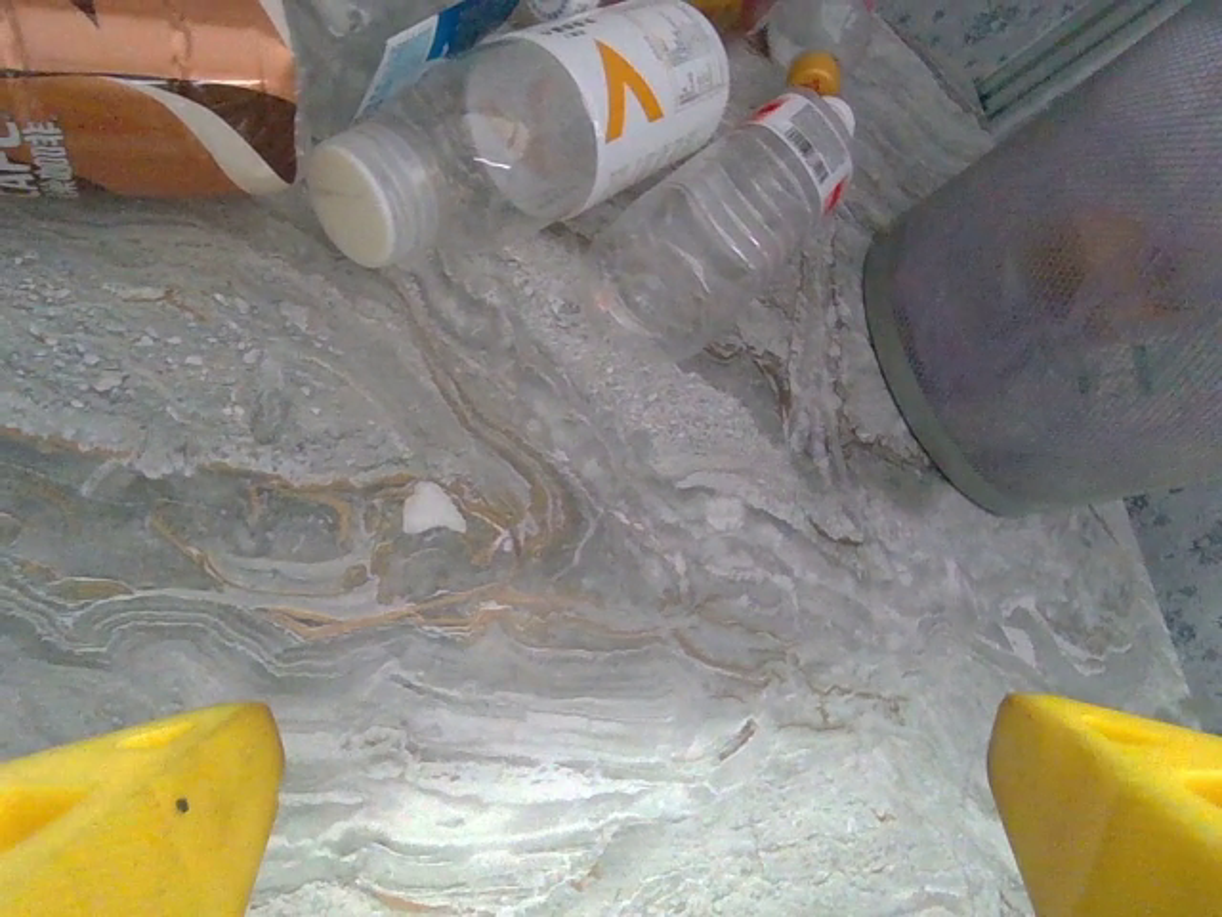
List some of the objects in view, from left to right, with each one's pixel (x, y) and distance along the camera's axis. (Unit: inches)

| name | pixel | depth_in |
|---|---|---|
| blue and white package | [457, 29] | 10.5 |
| clear plastic bottle | [527, 130] | 10.0 |
| clear plastic bottle | [674, 268] | 11.5 |
| mesh trash can | [1045, 323] | 13.7 |

